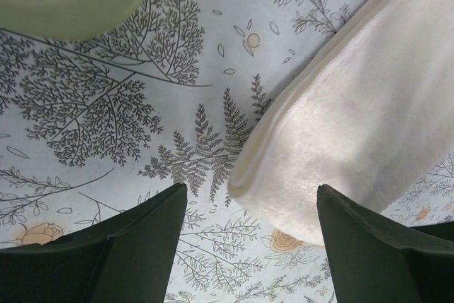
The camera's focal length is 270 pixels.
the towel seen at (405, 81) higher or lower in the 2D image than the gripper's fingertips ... higher
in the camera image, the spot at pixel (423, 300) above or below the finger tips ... below
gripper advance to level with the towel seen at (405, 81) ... 9 cm
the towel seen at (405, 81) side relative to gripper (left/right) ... right
